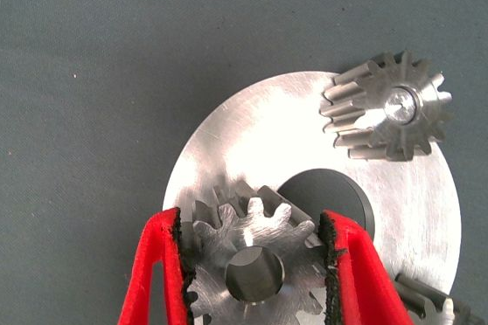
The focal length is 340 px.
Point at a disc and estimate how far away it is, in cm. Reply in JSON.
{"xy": [252, 134], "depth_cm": 14.1}
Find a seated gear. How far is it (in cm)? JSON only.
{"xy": [387, 107], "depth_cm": 12.4}
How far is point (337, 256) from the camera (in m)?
0.079
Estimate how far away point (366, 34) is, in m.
0.160
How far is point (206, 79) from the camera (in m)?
0.147
